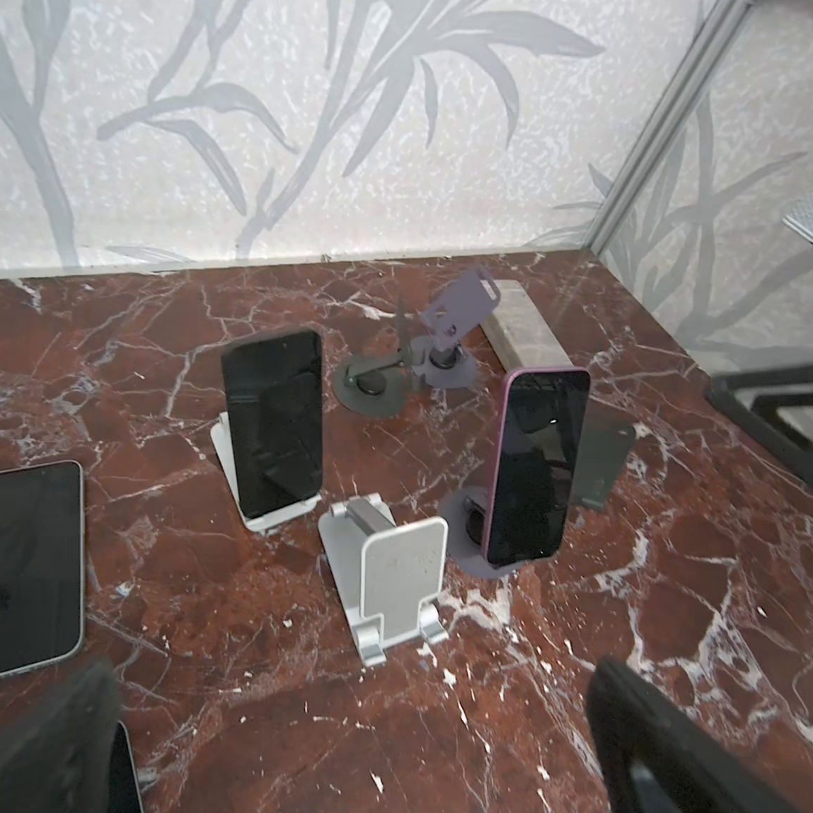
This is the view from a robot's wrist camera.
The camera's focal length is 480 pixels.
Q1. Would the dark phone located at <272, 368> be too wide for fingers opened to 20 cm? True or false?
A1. false

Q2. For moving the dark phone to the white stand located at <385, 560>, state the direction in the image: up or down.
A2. down

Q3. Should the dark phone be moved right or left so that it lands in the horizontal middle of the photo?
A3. right

